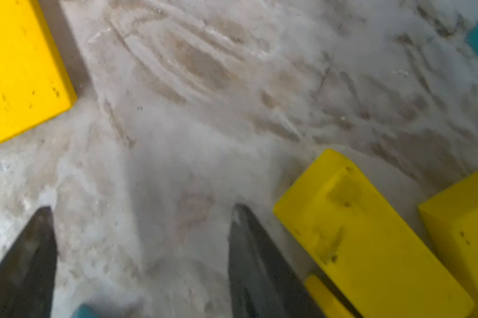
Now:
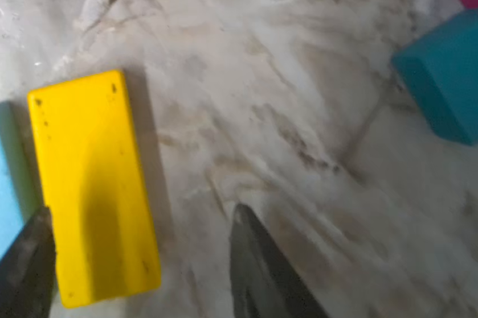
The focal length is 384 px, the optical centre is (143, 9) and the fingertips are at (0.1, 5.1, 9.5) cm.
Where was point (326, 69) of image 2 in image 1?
out of view
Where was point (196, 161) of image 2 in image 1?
[94, 9]
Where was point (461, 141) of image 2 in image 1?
out of view
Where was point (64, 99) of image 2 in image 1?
out of view
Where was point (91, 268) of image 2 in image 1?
[8, 106]
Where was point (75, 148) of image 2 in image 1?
out of view
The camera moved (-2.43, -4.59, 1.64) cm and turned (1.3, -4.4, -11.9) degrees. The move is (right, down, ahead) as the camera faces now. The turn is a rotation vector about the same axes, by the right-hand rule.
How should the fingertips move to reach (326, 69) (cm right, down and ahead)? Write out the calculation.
Same point in image 1: out of view, so can't triangulate
Depth by eye ≈ 12.8 cm
Right of the camera = (x - centre x) * depth / focal length = (326 - 143) * 12.8 / 384 = 6.1 cm
Down from the camera = (y - centre y) * depth / focal length = (69 - 9) * 12.8 / 384 = 2.0 cm
From the fingertips = (right, down, depth) - fingertips = (6.1, 2.0, 12.8) - (0.1, 5.1, 9.5) = (6.0, -3.1, 3.3) cm
Between the fingers? no
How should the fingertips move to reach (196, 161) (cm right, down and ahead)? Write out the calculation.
Same point in image 1: (94, 9)
Lens distortion: small
With the camera's turn undone = (94, 9) rotated by (-1.3, 4.4, 11.9) degrees = (124, 11)
Shift in y = 11 - 161 = -150 px
Pixels from centre = 11 - 9 = 2 px
Depth = (focal length * move down - pixels from centre * move ahead) / shift = (384 * (-4.59) - 2 * 1.64) / (-150) = (-1762.56 - 3.28) / (-150) = -1765.84 / (-150) = 11.8 cm
Right of the camera ≈ 1.6 cm
Down from the camera ≈ 4.3 cm
From the fingertips = (right, down, depth) - fingertips = (1.6, 4.3, 11.8) - (0.1, 5.1, 9.5) = (1.5, -0.8, 2.3) cm
Between the fingers? no
